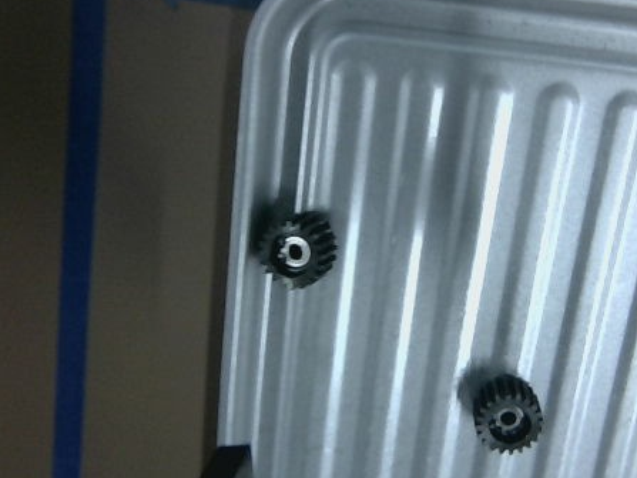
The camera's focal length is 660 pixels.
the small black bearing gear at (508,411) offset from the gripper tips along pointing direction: 5.1 centimetres
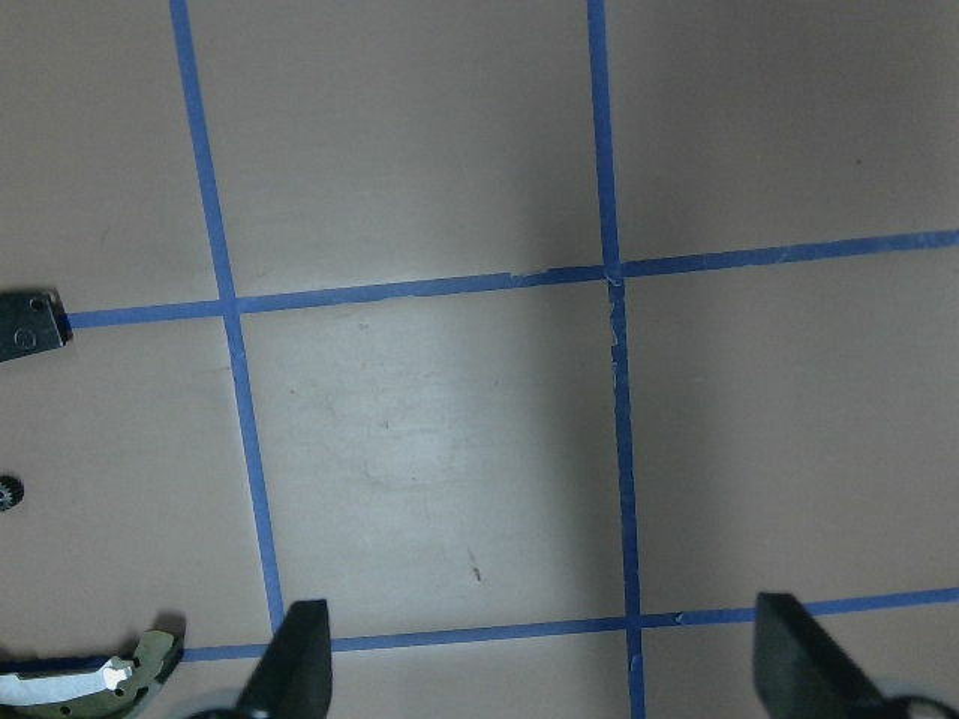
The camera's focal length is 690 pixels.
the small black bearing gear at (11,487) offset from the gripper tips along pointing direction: 29.4 centimetres
